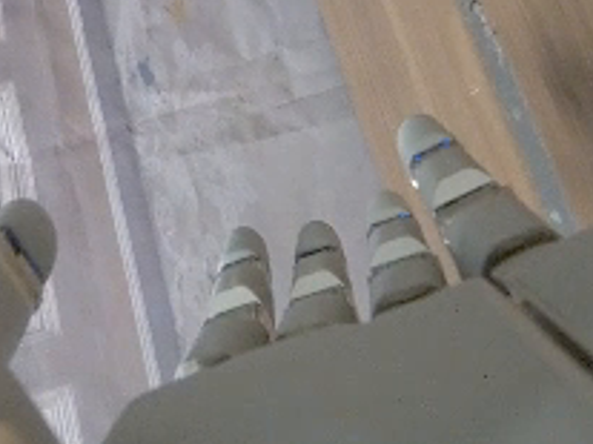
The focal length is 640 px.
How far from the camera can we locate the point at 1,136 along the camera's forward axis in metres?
0.496

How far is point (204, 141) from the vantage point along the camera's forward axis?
51.0 centimetres

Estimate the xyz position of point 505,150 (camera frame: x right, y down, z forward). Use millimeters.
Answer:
(83, -28, 273)

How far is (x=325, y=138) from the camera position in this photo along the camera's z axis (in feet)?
1.707

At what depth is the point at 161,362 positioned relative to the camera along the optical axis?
475mm

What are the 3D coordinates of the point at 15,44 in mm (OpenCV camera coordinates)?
(-242, -140, 510)

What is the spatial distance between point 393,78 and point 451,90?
8.9 centimetres

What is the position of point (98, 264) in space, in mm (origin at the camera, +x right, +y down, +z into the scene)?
(-156, 30, 483)

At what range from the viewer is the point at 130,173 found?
0.498 m

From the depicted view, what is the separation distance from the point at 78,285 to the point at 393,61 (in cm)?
27.9

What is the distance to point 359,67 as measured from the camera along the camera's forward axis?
45.8 centimetres

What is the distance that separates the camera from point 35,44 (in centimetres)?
51.1

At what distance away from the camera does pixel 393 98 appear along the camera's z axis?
0.406 meters

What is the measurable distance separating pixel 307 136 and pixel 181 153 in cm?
10.3

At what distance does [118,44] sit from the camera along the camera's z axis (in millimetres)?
517

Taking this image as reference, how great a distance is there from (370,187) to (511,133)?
25.2 centimetres
